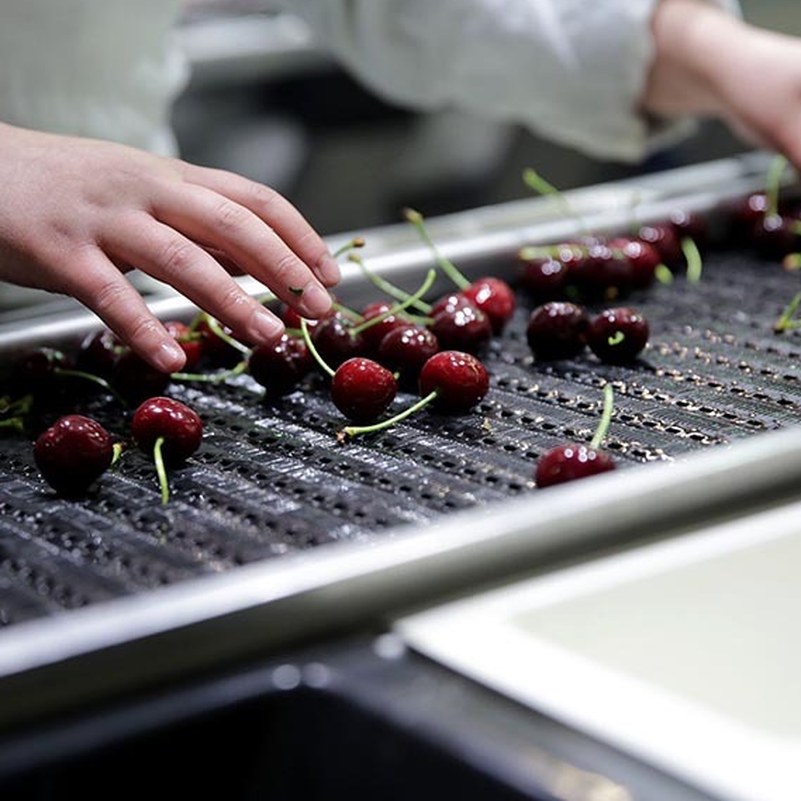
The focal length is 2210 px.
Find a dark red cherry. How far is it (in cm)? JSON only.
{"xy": [73, 453], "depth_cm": 80.8}
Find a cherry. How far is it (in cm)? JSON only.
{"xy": [166, 434], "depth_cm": 83.2}
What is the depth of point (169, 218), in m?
0.88
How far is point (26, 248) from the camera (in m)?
0.88
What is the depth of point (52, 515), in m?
0.79
